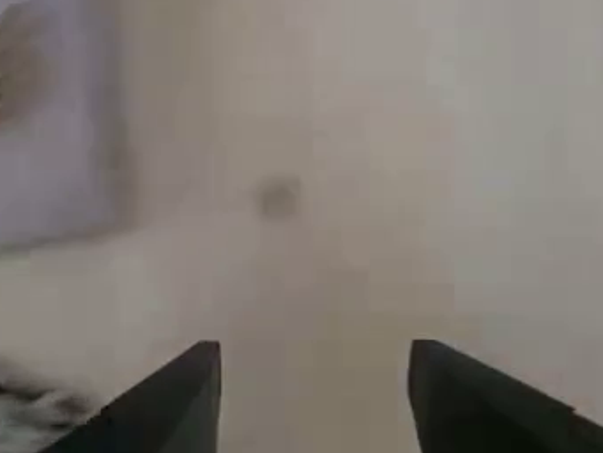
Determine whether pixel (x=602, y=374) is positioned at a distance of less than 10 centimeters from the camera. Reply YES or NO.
NO.
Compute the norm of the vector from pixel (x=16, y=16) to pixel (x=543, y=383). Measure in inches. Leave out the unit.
6.6
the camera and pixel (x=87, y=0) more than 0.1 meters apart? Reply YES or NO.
YES.
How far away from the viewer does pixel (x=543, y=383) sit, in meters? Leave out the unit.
0.148
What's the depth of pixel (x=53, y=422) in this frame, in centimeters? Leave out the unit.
14.3
